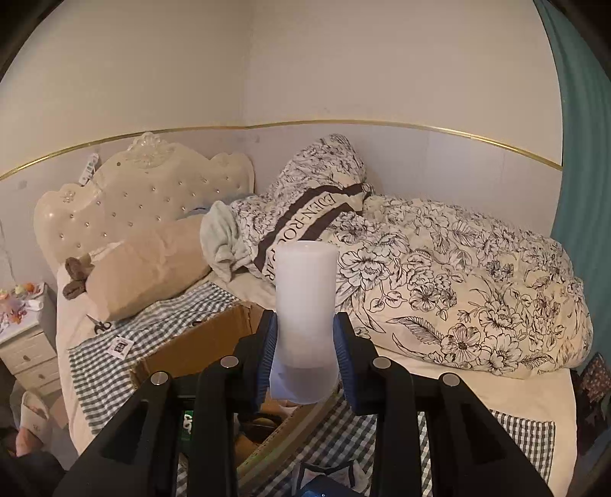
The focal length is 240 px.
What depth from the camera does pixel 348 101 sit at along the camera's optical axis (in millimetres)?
1099

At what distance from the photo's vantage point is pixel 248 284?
2.506ft

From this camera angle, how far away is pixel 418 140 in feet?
3.122

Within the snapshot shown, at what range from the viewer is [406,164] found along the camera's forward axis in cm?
103.2

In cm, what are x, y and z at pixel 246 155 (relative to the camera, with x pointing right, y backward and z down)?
(-46.5, -169.7, -79.7)

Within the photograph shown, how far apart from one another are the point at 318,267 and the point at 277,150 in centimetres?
161.2

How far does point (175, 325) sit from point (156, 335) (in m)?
0.063

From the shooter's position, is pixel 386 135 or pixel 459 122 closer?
pixel 459 122

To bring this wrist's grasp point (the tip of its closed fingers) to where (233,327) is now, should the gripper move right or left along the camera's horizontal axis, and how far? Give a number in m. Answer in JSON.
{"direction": "left", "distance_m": 0.139}

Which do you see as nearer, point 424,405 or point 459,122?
point 424,405

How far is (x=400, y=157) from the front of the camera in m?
1.042

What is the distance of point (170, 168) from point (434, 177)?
146.4 centimetres

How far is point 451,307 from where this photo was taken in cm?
44.7

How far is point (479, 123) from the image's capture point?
2.376 ft

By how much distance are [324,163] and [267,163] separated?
35.72 inches

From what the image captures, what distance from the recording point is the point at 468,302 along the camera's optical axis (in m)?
0.435

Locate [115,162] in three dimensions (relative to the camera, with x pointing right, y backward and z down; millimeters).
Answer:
(-1063, -918, -529)

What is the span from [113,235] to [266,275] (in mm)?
1024

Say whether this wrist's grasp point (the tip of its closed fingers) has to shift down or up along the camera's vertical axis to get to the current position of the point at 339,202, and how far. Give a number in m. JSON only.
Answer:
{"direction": "up", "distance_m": 0.198}

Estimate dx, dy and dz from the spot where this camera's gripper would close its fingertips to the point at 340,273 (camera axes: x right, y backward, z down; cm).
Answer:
(7.9, -40.6, 0.2)

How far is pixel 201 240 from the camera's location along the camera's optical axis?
2.508ft

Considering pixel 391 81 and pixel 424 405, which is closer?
pixel 424 405

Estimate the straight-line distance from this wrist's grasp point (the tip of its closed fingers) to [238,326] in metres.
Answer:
0.348

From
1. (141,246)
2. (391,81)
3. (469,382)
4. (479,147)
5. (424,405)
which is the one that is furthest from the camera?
(391,81)

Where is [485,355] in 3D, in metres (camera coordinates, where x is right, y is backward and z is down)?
(0.396, -0.371, 0.217)

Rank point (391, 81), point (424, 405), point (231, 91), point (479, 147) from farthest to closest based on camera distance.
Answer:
1. point (231, 91)
2. point (391, 81)
3. point (479, 147)
4. point (424, 405)

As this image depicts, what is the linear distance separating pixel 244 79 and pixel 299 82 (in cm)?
59.7
